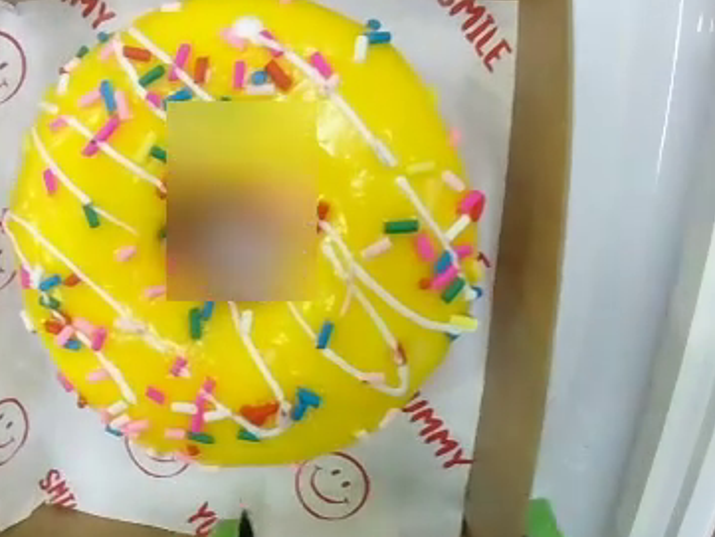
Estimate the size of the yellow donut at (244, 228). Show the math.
Actual span ~ 8.9 cm
Opposite edges: (135, 20), (346, 442)
Apparent span = sqrt((346 - 135)**2 + (442 - 20)**2) = 472 px
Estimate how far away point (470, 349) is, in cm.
15.0
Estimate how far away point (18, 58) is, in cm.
14.0
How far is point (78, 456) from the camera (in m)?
0.17
